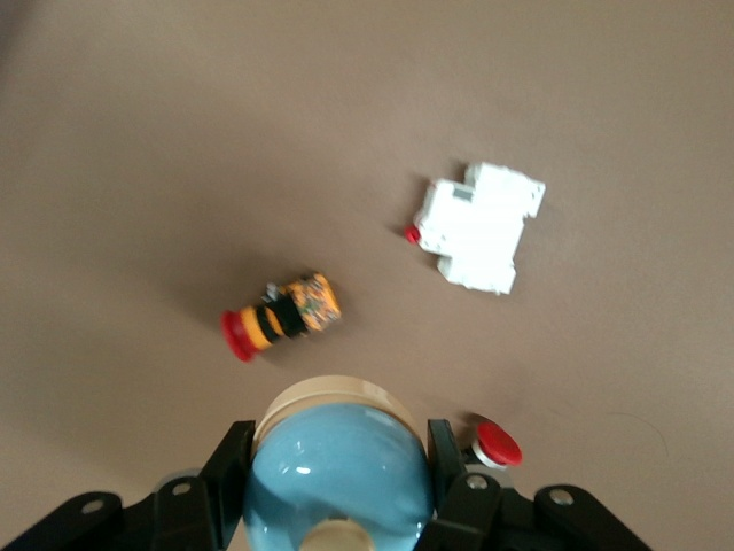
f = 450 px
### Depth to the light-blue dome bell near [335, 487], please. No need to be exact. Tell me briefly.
Close to 12 centimeters.

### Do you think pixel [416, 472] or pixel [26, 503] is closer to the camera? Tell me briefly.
pixel [416, 472]

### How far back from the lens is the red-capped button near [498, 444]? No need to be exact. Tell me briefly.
Approximately 32 centimeters.

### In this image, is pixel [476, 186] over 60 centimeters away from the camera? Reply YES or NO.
NO

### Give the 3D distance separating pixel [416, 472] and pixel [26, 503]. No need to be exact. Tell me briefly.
roughly 39 centimeters

